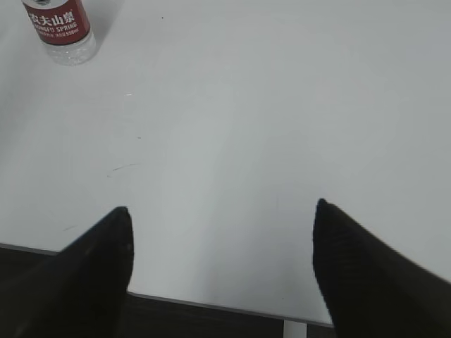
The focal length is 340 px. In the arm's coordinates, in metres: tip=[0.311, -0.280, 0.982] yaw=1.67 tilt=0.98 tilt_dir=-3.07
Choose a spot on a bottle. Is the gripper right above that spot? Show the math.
Bottle: pixel (60, 21)
Where the gripper would land: (211, 315)
Error right in the image ≈ -0.173 m
Error up in the image ≈ 0.300 m
Image right, in the arm's axes = (cos(yaw), sin(yaw)) = (cos(1.67), sin(1.67)) = (-0.099, 0.995)
Image up, in the arm's axes = (-sin(yaw), cos(yaw)) = (-0.995, -0.099)
Move = error right * image right + error up * image up = -0.173 * (-0.099, 0.995) + 0.300 * (-0.995, -0.099) = (-0.281, -0.202) m
Goal = tip + move = (0.311, -0.280) + (-0.281, -0.202) = (0.030, -0.482) m
Length of the move = sqrt((-0.281)^2 + (-0.202)^2) = 0.346 m
Lined up (within 0.02 m)? 0.346 >= 0.02, so no
